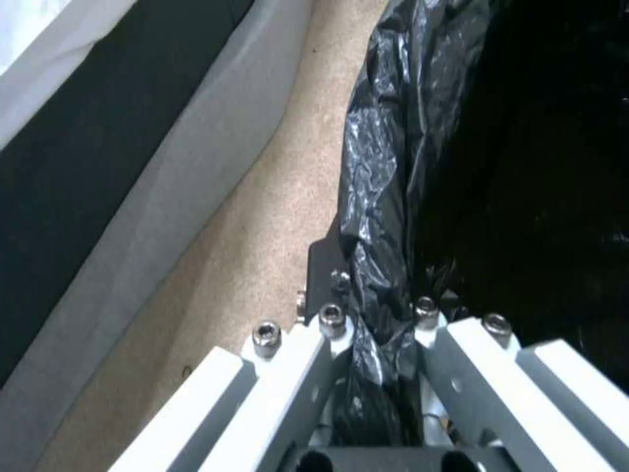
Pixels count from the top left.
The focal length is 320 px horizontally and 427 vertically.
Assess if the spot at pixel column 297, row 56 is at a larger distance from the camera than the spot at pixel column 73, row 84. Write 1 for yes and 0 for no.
1
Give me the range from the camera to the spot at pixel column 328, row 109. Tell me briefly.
Approximately 711mm.
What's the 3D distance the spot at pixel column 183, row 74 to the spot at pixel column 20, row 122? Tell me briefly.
Roughly 240mm.
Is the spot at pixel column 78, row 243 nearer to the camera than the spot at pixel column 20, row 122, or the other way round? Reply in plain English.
The spot at pixel column 20, row 122, by the look of it.
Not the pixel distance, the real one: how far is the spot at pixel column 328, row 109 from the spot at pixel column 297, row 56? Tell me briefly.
roughly 157mm
